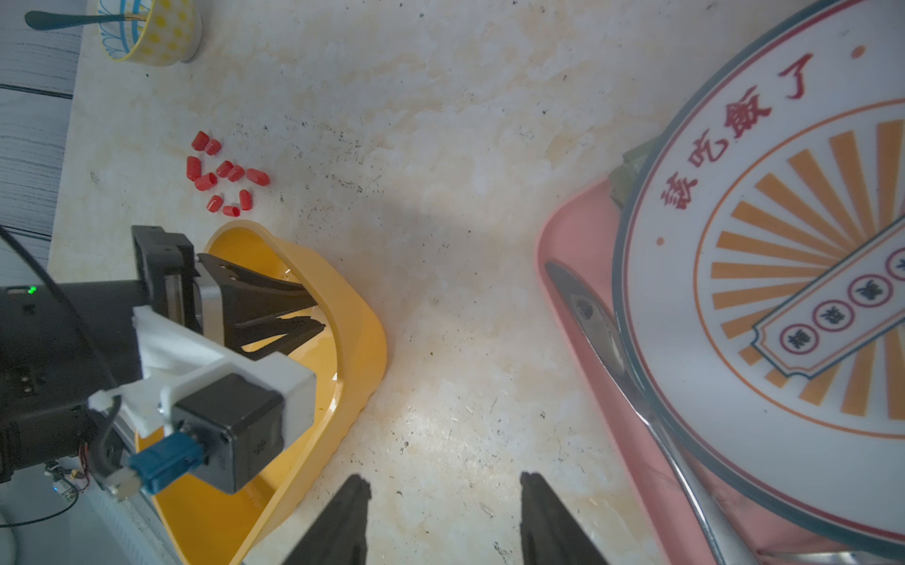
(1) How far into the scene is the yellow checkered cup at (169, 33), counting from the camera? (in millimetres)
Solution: Around 318 mm
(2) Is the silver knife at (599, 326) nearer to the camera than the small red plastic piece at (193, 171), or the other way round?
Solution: The silver knife
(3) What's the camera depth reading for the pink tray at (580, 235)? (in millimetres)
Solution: Around 189 mm
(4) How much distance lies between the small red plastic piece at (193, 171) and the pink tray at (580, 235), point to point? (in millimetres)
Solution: Around 403 mm
